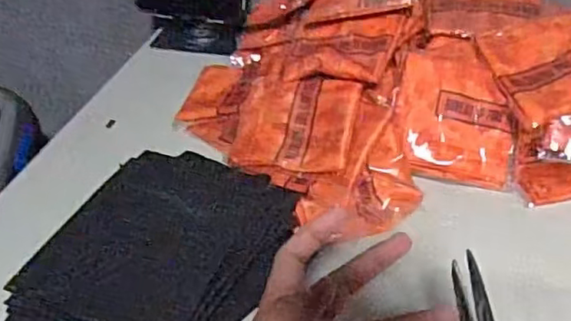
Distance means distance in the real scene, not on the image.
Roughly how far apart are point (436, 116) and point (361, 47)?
0.115 meters

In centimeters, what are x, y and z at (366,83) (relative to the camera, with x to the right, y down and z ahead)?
(8.5, -8.1, 64.0)

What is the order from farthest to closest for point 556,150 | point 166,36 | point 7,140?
point 7,140 → point 166,36 → point 556,150

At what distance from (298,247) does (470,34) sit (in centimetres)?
36.7

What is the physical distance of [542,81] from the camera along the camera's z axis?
1.990 ft

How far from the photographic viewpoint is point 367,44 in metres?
0.662

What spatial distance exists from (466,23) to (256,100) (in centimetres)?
24.0

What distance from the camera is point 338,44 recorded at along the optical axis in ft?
2.208

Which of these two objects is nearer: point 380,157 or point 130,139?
point 380,157

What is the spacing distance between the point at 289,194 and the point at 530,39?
0.297 metres

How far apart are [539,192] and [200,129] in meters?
0.368

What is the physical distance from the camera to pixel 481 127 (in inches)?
24.24

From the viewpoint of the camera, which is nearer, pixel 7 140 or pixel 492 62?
pixel 492 62

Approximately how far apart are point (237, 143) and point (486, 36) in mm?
284

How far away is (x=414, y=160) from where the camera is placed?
24.02 inches

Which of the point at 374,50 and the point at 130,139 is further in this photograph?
the point at 130,139

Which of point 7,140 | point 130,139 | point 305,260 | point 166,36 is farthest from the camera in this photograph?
point 7,140

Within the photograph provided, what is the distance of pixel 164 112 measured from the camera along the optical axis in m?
0.770

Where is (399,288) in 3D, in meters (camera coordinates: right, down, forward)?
(0.099, 0.111, 0.530)

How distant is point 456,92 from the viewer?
0.623m

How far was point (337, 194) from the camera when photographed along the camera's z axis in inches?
23.11

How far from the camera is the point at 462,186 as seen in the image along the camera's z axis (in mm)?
614

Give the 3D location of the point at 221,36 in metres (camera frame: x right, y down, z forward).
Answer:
(-0.092, -0.179, 0.876)
